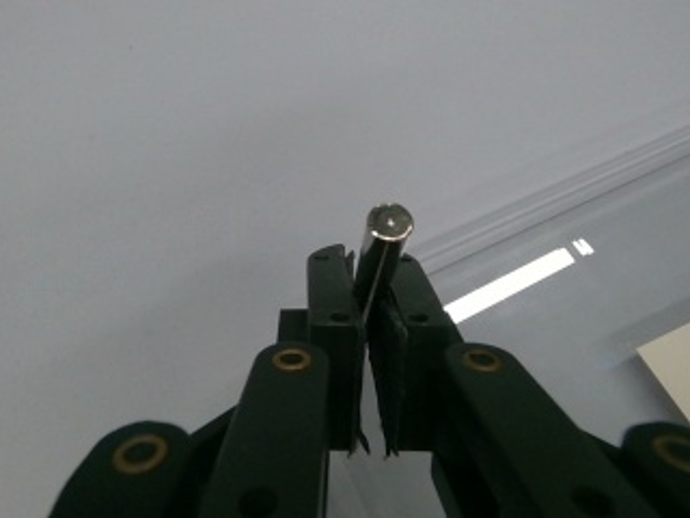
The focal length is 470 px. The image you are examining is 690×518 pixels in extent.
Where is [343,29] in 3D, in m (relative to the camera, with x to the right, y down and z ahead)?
(-0.001, -0.095, 0.194)

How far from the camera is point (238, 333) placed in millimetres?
132

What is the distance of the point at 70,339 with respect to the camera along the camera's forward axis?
12.8 centimetres

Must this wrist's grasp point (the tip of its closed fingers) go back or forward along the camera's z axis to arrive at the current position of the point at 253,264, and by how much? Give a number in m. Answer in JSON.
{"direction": "forward", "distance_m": 0.028}

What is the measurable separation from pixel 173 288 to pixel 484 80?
13.8cm

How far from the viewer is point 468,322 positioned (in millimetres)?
137

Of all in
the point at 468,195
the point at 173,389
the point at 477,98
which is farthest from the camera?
the point at 477,98

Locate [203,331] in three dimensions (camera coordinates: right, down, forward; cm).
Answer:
(-4.1, 2.1, 13.1)

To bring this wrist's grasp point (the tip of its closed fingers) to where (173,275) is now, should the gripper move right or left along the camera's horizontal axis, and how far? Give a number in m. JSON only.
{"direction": "left", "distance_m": 0.053}

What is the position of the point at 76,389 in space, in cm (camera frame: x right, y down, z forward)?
(-7.3, 3.6, 12.2)

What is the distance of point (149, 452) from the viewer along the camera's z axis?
0.184 feet

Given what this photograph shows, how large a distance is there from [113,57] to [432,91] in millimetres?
127

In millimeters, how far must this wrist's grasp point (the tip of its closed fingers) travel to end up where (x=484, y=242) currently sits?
57

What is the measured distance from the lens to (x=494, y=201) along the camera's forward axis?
0.516ft

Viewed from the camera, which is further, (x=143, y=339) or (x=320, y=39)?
(x=320, y=39)

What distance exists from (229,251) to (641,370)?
12.2 cm

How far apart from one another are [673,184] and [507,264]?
0.224 feet

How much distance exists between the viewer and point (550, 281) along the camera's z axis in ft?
0.475

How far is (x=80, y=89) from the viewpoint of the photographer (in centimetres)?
17.3

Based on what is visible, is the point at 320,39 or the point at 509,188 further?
the point at 320,39

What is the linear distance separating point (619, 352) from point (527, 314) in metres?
0.026

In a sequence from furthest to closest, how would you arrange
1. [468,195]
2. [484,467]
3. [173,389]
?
[468,195], [173,389], [484,467]

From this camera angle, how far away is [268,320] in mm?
134

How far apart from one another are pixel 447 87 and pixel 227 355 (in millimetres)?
128

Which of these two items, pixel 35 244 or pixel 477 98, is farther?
pixel 477 98

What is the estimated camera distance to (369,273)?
0.278 ft

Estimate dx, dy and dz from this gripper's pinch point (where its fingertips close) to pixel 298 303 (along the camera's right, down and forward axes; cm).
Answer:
(-1.5, 0.5, 2.3)
